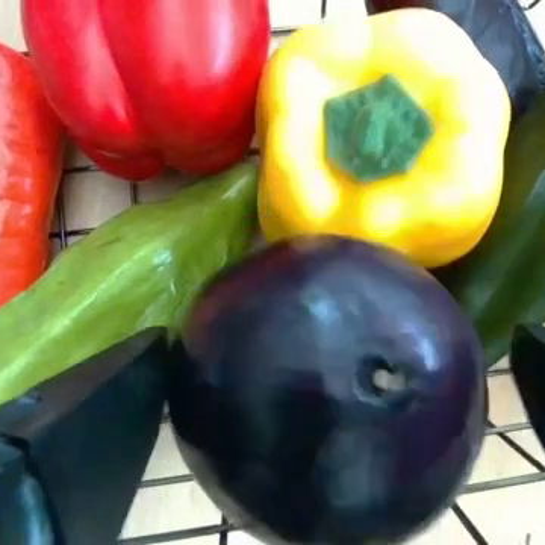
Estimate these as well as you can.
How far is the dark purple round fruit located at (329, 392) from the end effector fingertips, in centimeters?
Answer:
Looks like 3.2cm.
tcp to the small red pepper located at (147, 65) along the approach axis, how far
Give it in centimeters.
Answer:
I'd say 4.8cm.
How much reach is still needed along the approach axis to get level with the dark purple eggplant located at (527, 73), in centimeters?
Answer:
6.3cm or so.
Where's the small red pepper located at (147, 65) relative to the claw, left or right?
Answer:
I'm going with left.
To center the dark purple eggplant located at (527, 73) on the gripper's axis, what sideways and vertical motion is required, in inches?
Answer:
In the gripper's own frame, pointing the fingers straight at the dark purple eggplant located at (527, 73) calls for a shift of 2.4in right and 2.4in up.
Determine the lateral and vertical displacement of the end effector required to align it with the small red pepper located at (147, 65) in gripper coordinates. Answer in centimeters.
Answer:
To line the gripper up with the small red pepper located at (147, 65) in its own frame, it should move 4.9cm left and 6.2cm up.
